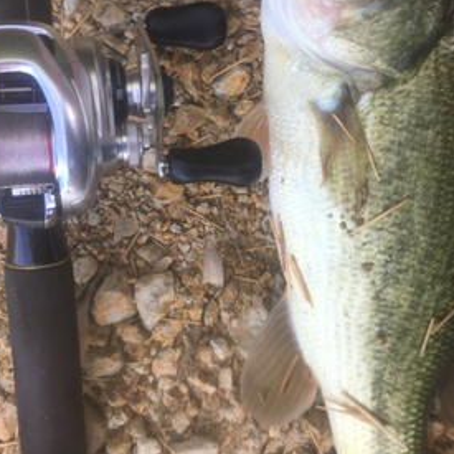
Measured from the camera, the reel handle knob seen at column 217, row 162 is 0.224 m away.
